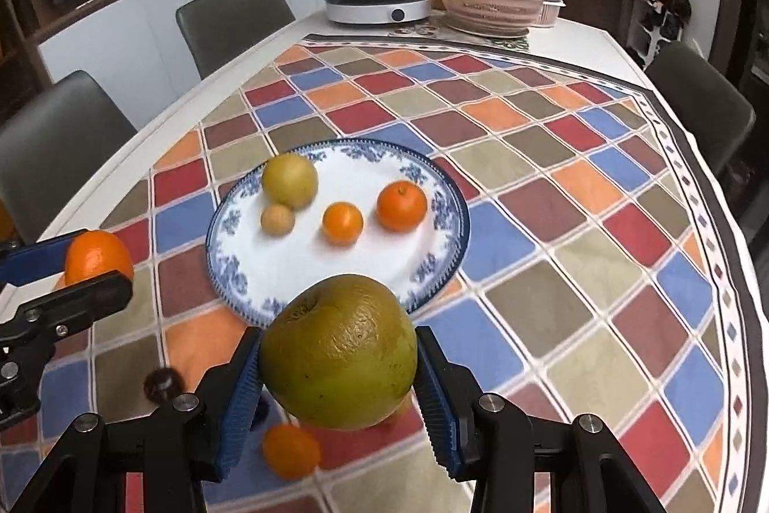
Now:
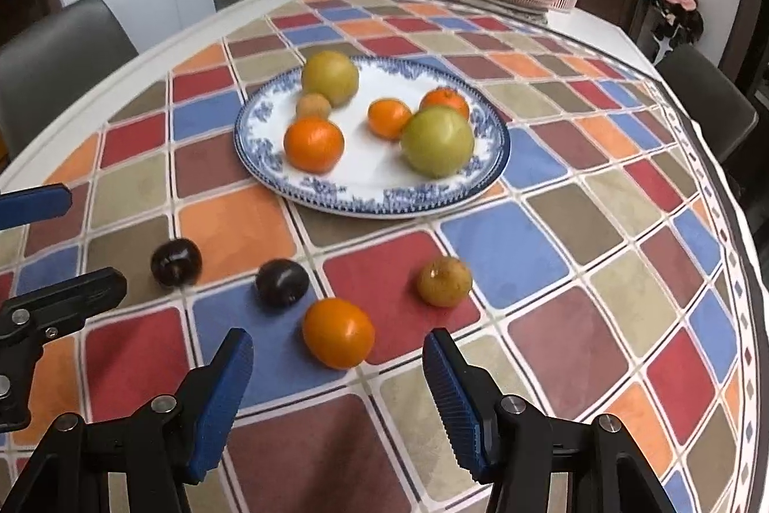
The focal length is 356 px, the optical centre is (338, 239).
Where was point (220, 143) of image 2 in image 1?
[195, 256]
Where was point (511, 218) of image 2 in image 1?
[466, 321]
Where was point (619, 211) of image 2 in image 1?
[591, 282]
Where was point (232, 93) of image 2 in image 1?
[207, 194]
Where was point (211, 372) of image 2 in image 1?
on the gripper
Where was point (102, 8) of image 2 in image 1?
[90, 83]
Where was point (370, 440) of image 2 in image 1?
out of view
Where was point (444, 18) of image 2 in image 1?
[418, 66]
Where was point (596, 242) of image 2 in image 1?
[559, 328]
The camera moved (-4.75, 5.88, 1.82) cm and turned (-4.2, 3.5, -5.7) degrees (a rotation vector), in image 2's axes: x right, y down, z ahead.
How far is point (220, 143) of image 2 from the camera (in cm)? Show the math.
In image 1: (195, 256)
Lens distortion: too large to triangulate
Estimated depth ≈ 27.0 cm
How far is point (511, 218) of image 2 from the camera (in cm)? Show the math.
In image 1: (466, 321)
Lens distortion: too large to triangulate
Estimated depth ≈ 21.8 cm
